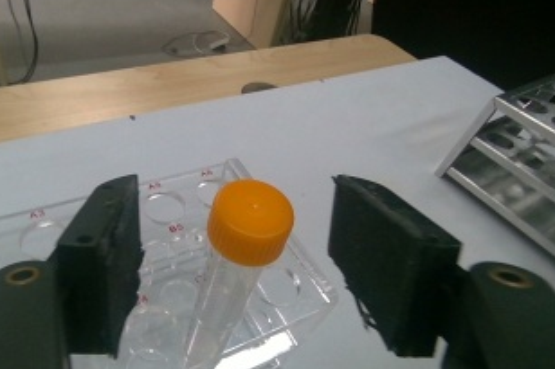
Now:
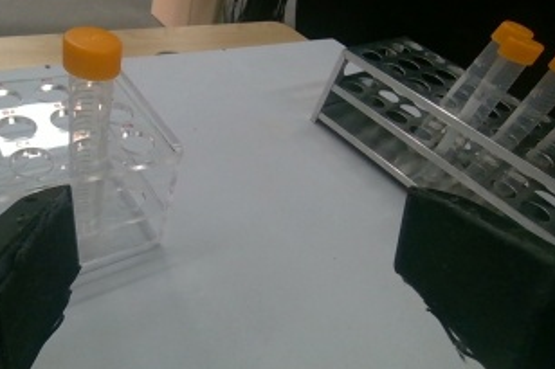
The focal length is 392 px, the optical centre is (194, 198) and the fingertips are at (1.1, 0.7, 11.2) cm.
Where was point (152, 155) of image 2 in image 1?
[299, 308]
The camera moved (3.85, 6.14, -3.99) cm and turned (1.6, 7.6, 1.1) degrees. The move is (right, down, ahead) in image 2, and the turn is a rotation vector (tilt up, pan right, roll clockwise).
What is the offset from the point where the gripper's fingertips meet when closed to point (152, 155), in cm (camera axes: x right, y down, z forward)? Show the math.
In image 1: (299, 308)
Lens distortion: small
Without the rotation = (299, 308) rotated by (-1.6, -7.6, -1.1) degrees = (248, 315)
Disparity in y = 315 - 155 = 160 px
Pixels from centre = 315 - 198 = 117 px
Depth = (focal length · move down - pixels from centre · move ahead) / disparity = (392 · 6.14 - 117 · (-3.99)) / 160 = (2406.88 - (-466.83)) / 160 = 2873.71 / 160 = 18.0 cm
Right of the camera = (x - centre x) · depth / focal length = (152 - 194) · 18.0 / 392 = -1.9 cm
Down from the camera = (y - centre y) · depth / focal length = (155 - 198) · 18.0 / 392 = -2.0 cm
From the fingertips = (right, down, depth) - fingertips = (-1.9, -2.0, 18.0) - (1.1, 0.7, 11.2) = (-3.0, -2.7, 6.8) cm
If I closed now, would that point be between the fingertips? no
